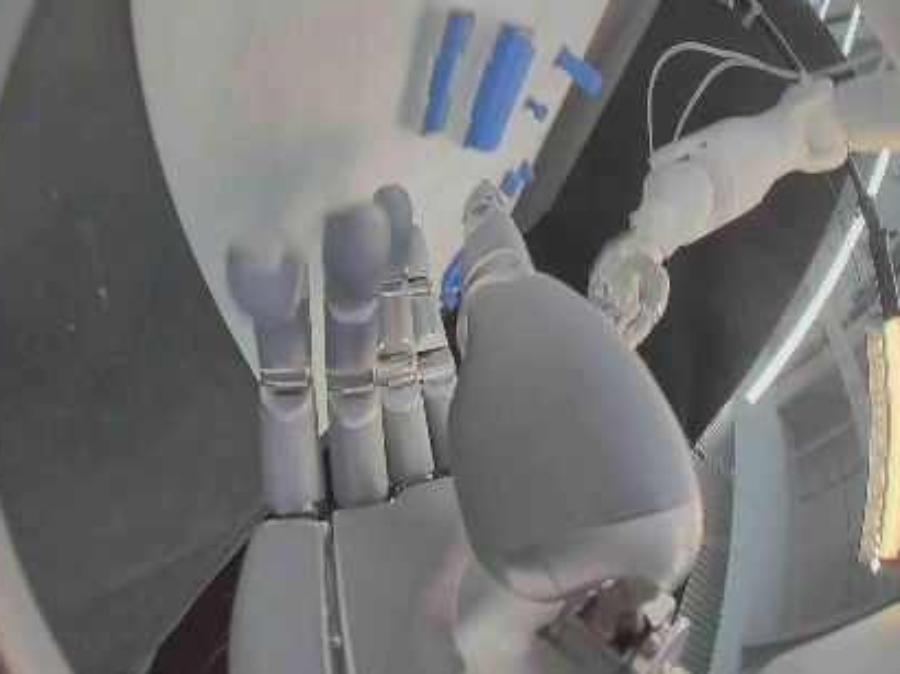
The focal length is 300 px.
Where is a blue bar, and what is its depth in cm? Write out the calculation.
Pixel: (512, 55)
Opposite edges: (477, 148), (521, 33)
Apparent size = √((521 − 477)² + (148 − 33)²) = 123 px
True size ≈ 6.2 cm
Depth = focal length × true size ÷ apparent size = 300 × 6.2 ÷ 123 = 15.1 cm
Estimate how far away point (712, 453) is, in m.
1.32
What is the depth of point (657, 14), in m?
0.49
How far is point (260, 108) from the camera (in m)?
0.07
